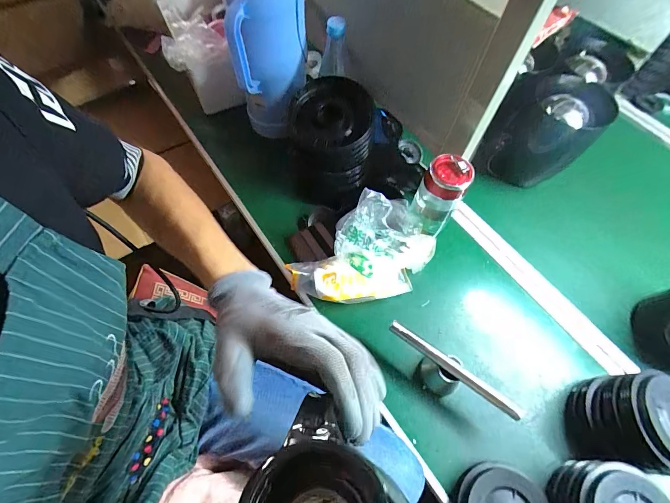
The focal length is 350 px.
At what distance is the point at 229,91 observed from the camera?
29.40 inches

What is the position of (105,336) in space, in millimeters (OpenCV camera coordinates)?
(-194, 72, 292)

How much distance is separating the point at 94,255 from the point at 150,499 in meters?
0.314

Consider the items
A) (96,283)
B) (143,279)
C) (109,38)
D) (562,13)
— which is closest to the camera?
(96,283)

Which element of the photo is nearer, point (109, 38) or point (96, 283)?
point (96, 283)

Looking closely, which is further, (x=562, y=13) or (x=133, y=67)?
(x=133, y=67)

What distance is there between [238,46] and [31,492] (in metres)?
0.566

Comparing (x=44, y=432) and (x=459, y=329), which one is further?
(x=459, y=329)

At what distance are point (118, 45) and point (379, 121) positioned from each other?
78.9cm

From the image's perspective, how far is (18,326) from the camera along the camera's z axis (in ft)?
0.660

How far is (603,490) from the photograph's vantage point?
0.454m

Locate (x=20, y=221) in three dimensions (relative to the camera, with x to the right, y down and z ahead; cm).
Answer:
(-18.9, -1.8, 20.4)

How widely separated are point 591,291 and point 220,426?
32.01 inches

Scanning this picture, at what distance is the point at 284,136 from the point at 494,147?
0.424m

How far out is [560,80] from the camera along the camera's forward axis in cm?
65.1

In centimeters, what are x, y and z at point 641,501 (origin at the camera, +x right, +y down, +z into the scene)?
(37.4, 30.4, 45.4)

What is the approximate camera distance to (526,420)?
1.814 feet

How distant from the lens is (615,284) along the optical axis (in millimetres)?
787

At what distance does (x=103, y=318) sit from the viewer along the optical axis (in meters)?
0.288

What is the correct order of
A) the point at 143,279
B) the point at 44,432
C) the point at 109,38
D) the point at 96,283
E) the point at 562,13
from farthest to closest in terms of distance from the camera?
the point at 109,38 → the point at 143,279 → the point at 562,13 → the point at 96,283 → the point at 44,432

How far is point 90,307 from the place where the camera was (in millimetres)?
272

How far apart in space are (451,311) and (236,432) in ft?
1.265

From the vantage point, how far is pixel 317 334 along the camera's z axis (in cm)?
26.1
